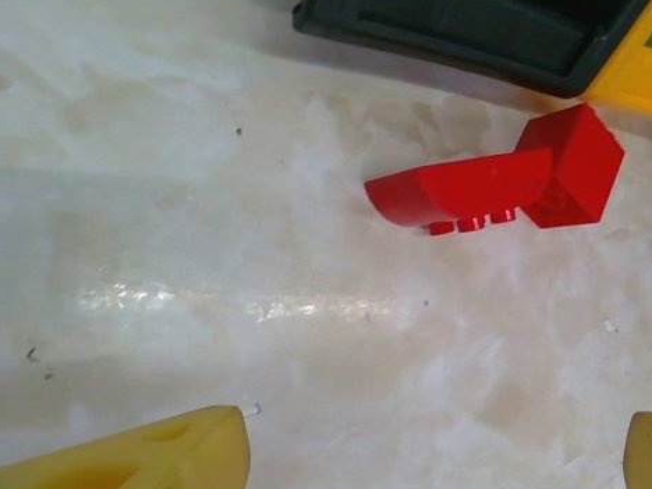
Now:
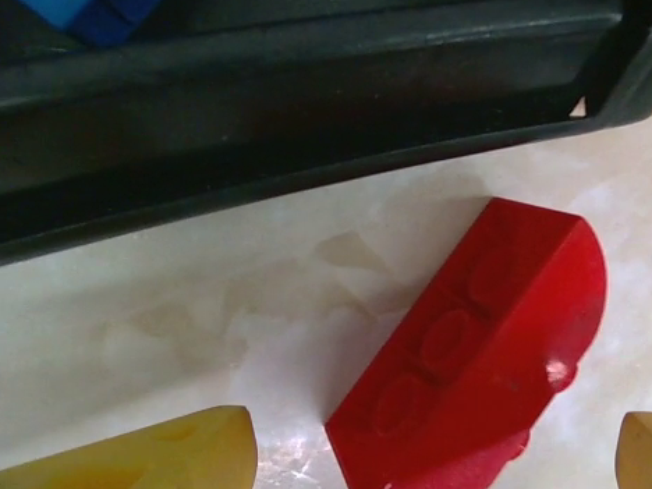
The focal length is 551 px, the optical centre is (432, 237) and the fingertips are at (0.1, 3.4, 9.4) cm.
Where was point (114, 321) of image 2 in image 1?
[317, 93]
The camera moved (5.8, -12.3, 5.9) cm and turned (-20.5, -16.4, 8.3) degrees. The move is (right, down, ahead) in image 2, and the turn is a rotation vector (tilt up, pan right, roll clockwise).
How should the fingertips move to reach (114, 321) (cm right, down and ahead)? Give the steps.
In image 1: (317, 93)
Lens distortion: small
With the camera's turn undone = (317, 93) rotated by (20.5, 16.4, -8.3) degrees = (433, -133)
Parallax in y = -133 - 321 = -454 px
Pixels from centre = -133 - 237 = -370 px
Depth = (focal length * move down - pixels from centre * move ahead) / parallax = (551 * (-12.3) - (-370) * 5.9) / (-454) = (-6777.3 - (-2183)) / (-454) = -4594.3 / (-454) = 10.1 cm
Right of the camera = (x - centre x) * depth / focal length = (114 - 432) * 10.1 / 551 = -5.8 cm
Down from the camera = (y - centre y) * depth / focal length = (321 - 237) * 10.1 / 551 = 1.5 cm
From the fingertips = (right, down, depth) - fingertips = (-5.8, 1.5, 10.1) - (0.1, 3.4, 9.4) = (-5.9, -1.9, 0.7) cm
Between the fingers? no
